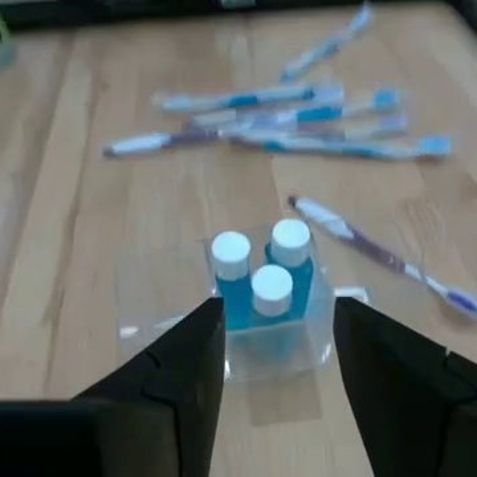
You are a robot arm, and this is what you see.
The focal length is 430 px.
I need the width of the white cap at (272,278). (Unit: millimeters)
21
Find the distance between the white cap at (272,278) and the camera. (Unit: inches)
9.3
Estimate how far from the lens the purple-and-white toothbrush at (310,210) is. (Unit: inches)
15.1
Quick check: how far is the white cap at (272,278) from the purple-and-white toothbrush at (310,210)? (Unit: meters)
0.162
